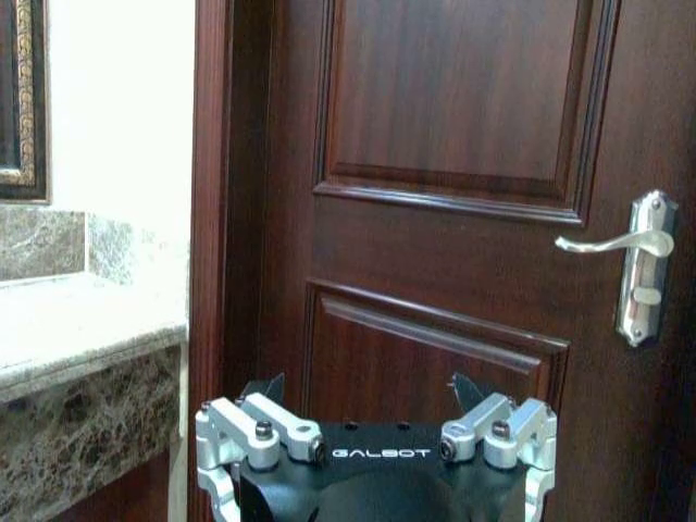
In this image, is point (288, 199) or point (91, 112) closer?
point (288, 199)

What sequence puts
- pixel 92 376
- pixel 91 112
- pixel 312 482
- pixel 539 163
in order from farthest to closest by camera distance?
1. pixel 91 112
2. pixel 92 376
3. pixel 539 163
4. pixel 312 482

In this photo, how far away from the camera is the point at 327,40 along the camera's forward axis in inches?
24.78

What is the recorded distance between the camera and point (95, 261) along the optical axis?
80.6 cm

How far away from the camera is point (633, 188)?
0.444 metres

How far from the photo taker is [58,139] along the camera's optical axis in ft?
2.514

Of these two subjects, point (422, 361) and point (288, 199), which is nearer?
point (422, 361)

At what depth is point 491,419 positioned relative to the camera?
14.3 cm

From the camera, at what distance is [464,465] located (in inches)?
5.05

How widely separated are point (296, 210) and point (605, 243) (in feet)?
1.600

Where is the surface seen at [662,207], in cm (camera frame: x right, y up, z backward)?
(37.4, 5.2, -42.6)

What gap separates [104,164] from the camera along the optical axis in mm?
793

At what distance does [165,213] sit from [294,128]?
0.942 feet

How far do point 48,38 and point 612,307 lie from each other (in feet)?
3.522

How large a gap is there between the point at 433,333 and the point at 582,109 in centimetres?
31.2

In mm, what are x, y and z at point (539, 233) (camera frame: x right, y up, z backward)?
(263, 34, -496)

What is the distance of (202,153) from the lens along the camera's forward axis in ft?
2.055

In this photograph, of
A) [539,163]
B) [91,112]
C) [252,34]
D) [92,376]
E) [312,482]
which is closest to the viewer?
[312,482]

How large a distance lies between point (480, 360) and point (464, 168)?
222 millimetres

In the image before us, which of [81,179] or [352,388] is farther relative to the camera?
[81,179]

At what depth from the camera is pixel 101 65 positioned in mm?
787

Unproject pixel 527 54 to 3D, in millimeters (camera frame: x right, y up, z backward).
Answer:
(243, 218, -490)

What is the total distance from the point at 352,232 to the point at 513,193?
0.263 metres
